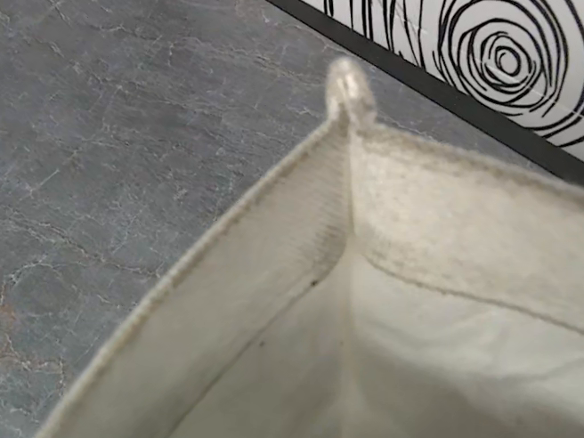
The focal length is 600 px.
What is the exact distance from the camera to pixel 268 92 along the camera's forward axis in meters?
0.427

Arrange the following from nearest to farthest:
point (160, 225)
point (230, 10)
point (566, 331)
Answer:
1. point (566, 331)
2. point (160, 225)
3. point (230, 10)

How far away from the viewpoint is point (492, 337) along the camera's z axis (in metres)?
0.111

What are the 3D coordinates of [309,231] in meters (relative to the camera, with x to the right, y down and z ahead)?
(0.003, 0.001, 0.100)

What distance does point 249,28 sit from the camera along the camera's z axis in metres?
0.464

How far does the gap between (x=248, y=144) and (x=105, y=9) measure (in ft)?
0.640

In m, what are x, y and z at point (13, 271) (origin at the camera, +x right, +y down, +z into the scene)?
(-0.168, 0.028, 0.367)

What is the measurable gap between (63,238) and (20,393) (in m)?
0.089

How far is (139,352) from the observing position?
0.270 feet

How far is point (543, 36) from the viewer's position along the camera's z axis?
14.71 inches

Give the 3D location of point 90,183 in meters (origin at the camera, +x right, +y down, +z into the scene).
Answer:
(-0.134, -0.024, 0.396)

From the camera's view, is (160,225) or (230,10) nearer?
(160,225)

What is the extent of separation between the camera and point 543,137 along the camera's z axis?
1.361ft

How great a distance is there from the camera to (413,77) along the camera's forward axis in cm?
45.0

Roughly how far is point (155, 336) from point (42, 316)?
0.969ft

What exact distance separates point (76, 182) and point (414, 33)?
0.871 ft

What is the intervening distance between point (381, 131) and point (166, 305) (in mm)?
40

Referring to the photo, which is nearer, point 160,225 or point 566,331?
point 566,331

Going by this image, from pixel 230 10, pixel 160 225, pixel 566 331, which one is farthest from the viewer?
pixel 230 10

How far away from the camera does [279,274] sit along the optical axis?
0.329ft

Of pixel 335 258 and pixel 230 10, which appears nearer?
pixel 335 258

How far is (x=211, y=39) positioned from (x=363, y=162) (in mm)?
393

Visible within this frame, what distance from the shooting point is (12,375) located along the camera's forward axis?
0.334 meters
